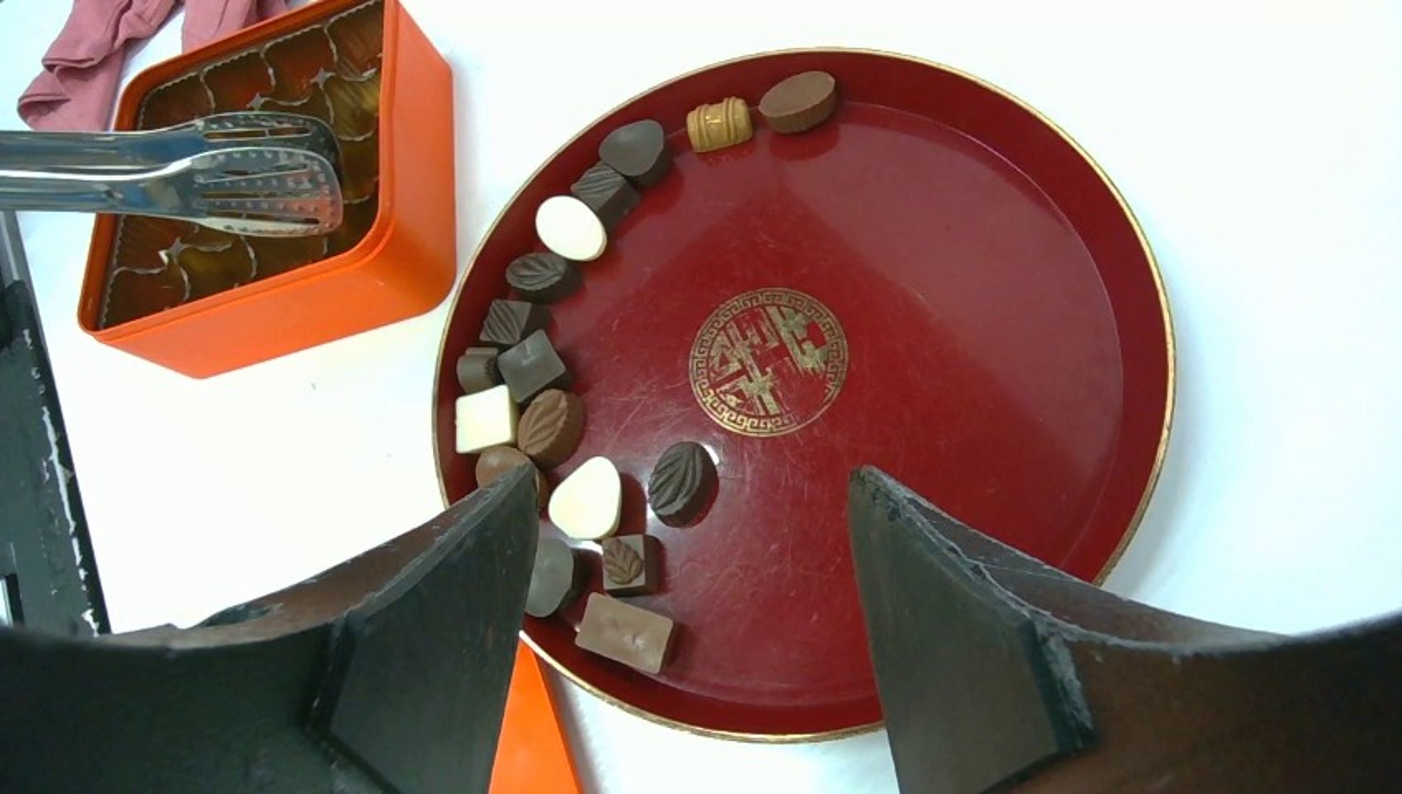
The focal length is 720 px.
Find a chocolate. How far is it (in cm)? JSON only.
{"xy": [625, 632], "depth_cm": 27.7}
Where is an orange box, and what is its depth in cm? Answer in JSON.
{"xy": [377, 285], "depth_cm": 34.8}
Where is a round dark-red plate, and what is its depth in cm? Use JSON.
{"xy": [868, 296], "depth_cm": 31.1}
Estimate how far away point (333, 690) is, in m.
0.066
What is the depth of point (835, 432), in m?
0.294
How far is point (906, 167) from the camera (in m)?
0.328
